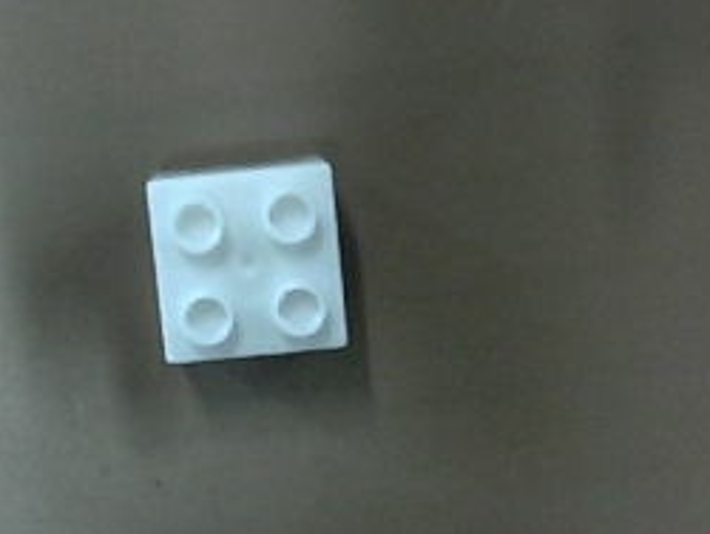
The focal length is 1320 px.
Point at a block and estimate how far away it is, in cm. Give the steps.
Location: (251, 262)
Endpoints: (237, 168), (258, 355)
Size in pixels = sqrt((258 - 237)^2 + (355 - 168)^2) = 188 px
Real size ≈ 3.2 cm
Depth = focal length * real size / size in pixels = 1320 * 3.2 / 188 = 22.5 cm
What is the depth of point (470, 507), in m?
0.251
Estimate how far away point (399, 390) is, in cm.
24.7
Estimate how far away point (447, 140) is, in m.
0.240
